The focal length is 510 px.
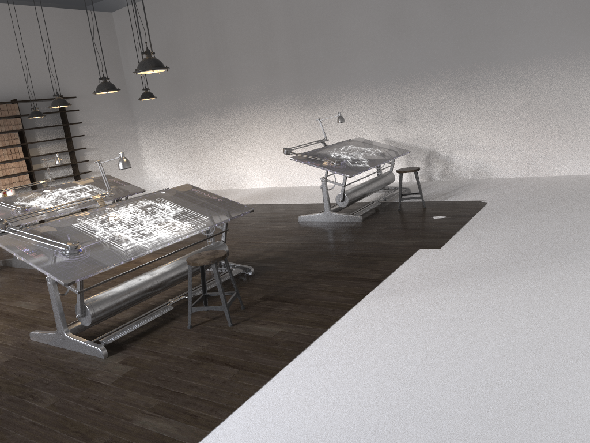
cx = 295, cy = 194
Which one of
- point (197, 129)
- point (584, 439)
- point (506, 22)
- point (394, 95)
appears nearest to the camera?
point (584, 439)

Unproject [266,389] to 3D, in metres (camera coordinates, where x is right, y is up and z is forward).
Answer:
(-0.16, -1.11, 2.93)

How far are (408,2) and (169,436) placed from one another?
7482mm

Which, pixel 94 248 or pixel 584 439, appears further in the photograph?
pixel 94 248

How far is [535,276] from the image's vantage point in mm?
3973

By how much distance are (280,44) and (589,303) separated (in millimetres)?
7576

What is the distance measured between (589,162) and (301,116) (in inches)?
192

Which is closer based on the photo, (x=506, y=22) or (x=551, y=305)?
(x=551, y=305)

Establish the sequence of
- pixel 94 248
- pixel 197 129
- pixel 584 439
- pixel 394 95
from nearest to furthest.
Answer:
pixel 584 439 → pixel 94 248 → pixel 394 95 → pixel 197 129

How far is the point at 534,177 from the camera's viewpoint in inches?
302

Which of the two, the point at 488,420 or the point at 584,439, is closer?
the point at 584,439

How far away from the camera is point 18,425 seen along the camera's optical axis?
292 cm

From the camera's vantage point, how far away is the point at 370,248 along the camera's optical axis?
5308 mm

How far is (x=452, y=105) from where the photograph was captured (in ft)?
26.8

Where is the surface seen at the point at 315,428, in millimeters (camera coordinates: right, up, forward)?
(100, -1146, 2507)

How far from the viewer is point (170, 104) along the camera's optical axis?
1162 cm

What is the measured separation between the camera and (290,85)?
32.0 feet

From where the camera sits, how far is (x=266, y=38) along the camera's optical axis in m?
9.82

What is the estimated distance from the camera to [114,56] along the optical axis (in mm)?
12040

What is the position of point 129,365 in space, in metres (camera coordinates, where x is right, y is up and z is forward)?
(-1.13, -1.16, 3.47)

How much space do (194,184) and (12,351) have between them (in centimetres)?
790

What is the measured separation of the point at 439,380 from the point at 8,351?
3290mm

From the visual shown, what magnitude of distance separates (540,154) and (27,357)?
23.2 ft
